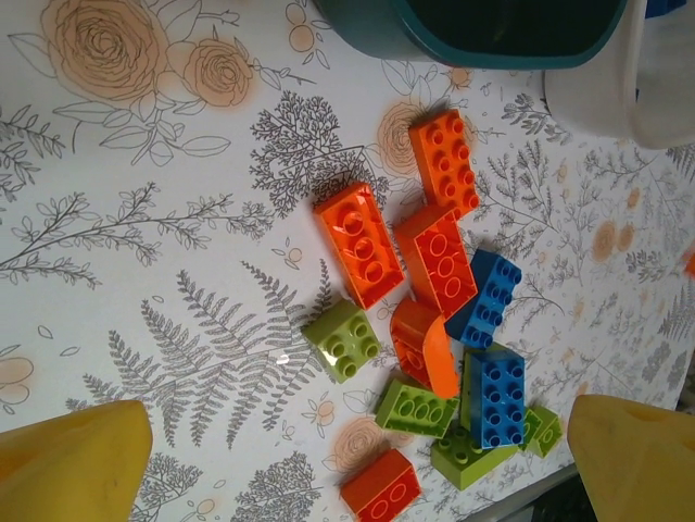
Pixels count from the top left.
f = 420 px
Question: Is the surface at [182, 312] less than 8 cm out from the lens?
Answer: no

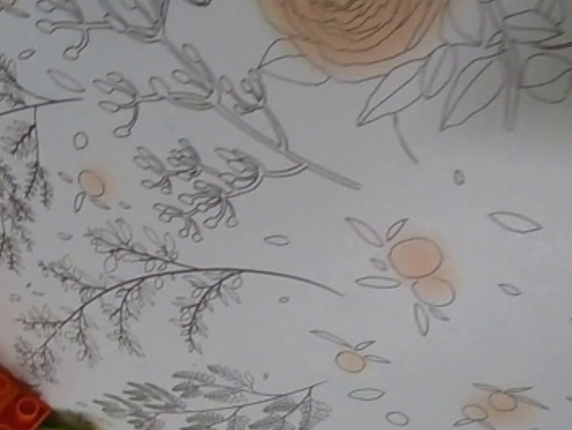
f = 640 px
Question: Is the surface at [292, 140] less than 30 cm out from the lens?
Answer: yes

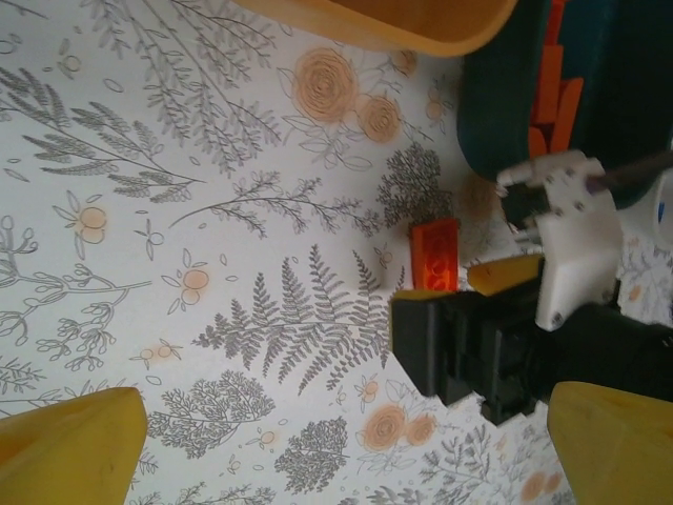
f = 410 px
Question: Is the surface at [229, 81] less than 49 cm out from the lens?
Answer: yes

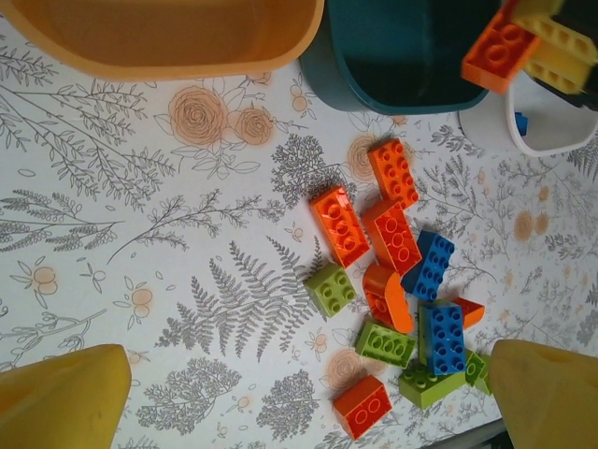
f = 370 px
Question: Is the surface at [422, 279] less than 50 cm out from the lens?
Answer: yes

